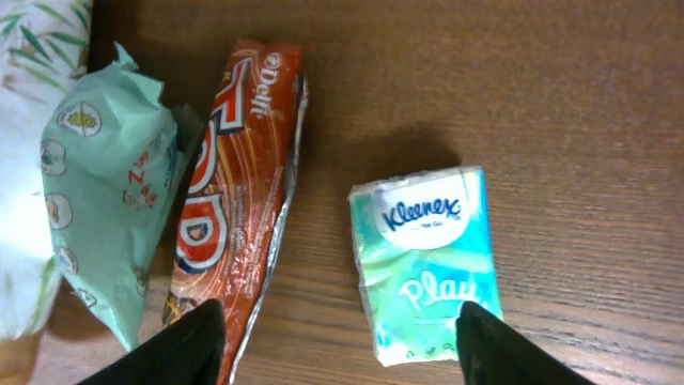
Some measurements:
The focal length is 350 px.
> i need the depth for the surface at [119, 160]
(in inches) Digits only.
5.4
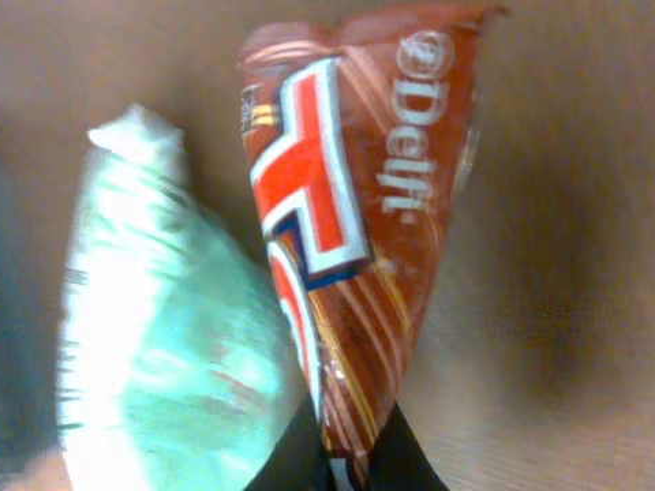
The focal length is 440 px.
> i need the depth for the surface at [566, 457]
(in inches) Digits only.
4.1
